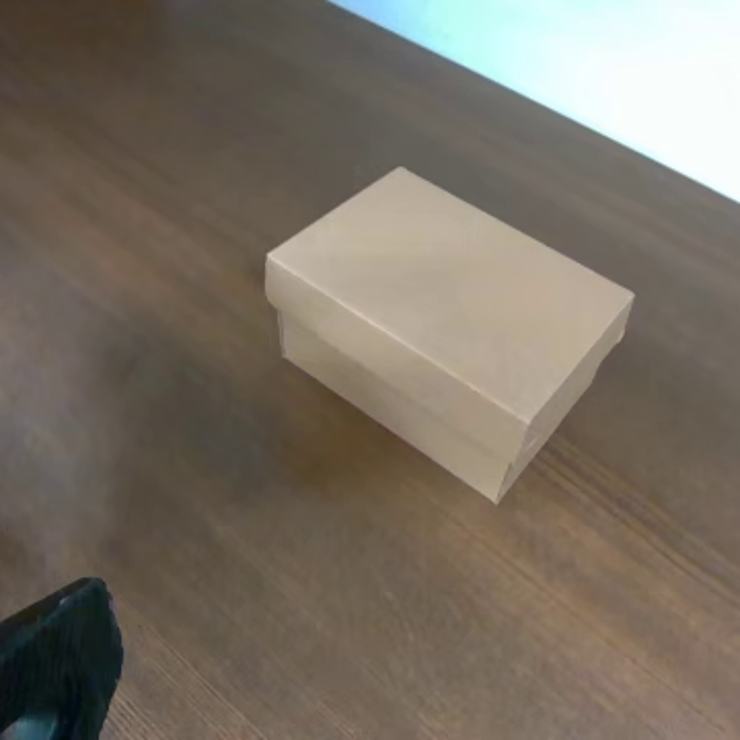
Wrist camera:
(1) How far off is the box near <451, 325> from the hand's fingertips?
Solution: about 31 centimeters
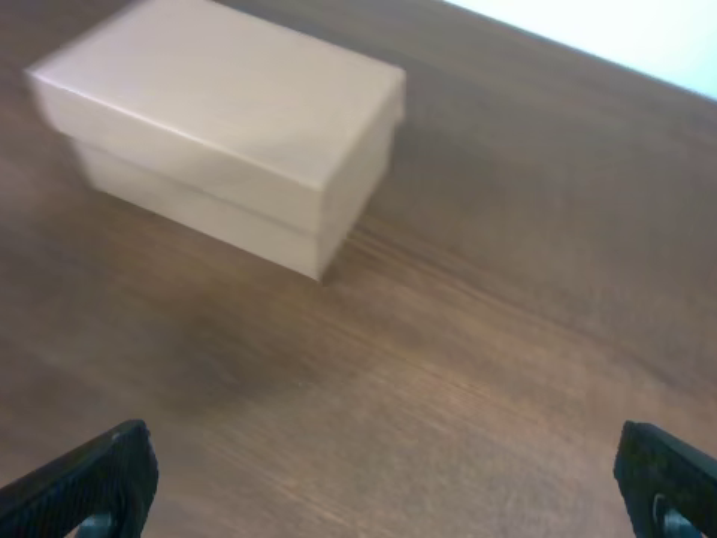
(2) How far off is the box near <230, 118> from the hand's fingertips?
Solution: about 26 centimeters
